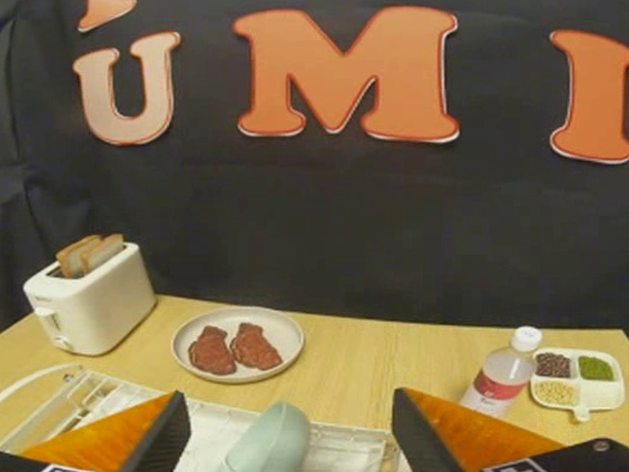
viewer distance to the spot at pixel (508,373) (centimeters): 33.3
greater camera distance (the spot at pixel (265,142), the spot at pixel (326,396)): spot at pixel (265,142)
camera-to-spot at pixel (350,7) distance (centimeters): 49.6
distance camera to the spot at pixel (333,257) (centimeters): 67.7
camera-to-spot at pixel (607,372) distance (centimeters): 44.4
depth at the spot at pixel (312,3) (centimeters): 50.4
